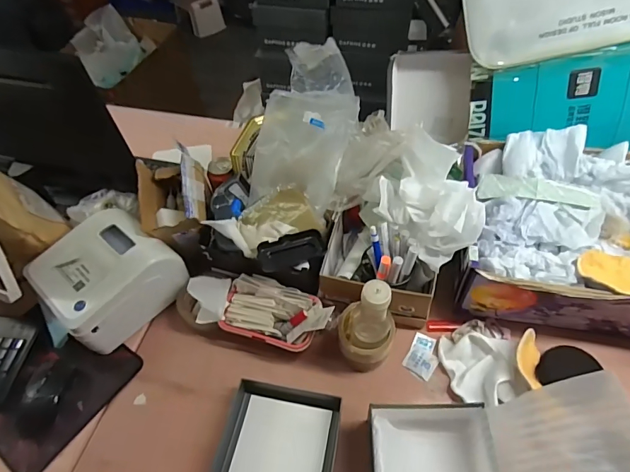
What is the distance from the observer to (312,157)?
692 millimetres

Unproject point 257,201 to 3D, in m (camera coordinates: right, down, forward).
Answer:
(-0.103, -0.062, 0.737)

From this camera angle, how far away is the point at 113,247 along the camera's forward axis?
67.9 cm

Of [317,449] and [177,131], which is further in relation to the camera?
[177,131]

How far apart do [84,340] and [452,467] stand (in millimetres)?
580

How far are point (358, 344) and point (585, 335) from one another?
1.322ft

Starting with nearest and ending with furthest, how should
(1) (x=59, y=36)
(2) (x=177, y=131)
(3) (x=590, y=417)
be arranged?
(3) (x=590, y=417) → (2) (x=177, y=131) → (1) (x=59, y=36)

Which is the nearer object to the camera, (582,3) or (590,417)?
(590,417)

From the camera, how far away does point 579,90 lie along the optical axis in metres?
0.678

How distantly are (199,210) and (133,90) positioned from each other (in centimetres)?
108.3

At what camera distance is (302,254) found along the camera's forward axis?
65.9 cm

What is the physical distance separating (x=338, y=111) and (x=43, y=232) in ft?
1.774

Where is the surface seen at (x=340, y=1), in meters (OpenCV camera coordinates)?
(0.051, -0.469, 0.807)

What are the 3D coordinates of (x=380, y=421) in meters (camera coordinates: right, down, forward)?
(0.088, 0.249, 0.542)

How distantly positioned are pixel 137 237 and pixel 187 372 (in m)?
0.237

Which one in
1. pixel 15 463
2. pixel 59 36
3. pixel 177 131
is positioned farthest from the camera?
pixel 59 36

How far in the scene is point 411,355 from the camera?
0.670m

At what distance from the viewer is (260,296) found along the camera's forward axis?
682 millimetres

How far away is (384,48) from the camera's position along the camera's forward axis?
866 mm

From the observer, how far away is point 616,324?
2.075 feet

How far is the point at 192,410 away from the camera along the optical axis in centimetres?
62.9

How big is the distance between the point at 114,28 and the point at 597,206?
6.644 ft
